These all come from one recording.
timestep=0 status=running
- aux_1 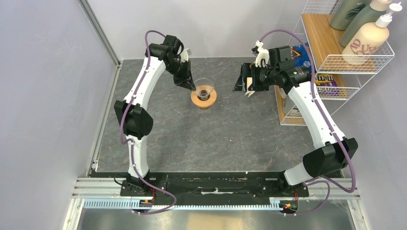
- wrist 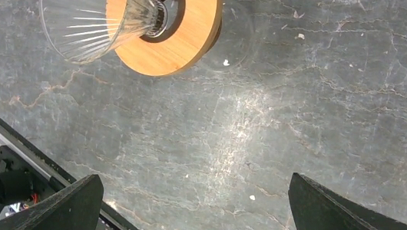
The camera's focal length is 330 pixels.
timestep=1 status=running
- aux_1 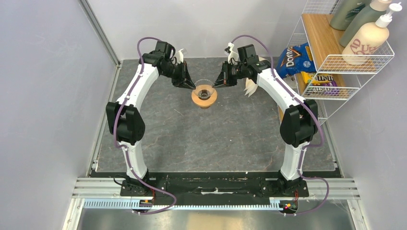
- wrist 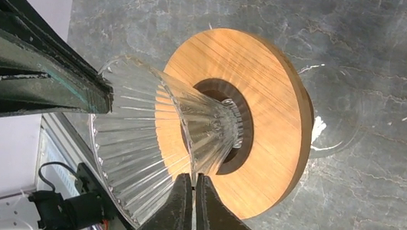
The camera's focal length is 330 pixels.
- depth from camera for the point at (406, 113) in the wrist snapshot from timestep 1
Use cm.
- 26.3 cm.
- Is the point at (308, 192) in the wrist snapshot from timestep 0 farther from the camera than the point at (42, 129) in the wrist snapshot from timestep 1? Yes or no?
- No.
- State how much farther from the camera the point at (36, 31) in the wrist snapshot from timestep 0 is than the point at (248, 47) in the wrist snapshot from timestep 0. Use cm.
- 18.5 cm.
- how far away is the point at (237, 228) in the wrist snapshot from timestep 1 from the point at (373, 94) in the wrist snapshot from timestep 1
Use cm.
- 23.9 cm.
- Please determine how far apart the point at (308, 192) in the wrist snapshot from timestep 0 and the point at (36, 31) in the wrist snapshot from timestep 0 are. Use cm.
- 61.3 cm.
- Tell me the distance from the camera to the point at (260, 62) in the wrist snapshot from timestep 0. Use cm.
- 41.1 cm.
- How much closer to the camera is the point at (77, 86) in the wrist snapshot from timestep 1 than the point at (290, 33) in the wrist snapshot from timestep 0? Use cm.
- 21.3 cm.
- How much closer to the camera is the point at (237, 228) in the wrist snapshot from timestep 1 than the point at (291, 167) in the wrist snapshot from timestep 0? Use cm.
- 31.0 cm.
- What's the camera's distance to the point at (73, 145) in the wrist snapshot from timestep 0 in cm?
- 57.0 cm.
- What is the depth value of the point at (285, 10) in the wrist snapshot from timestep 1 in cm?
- 32.8 cm.
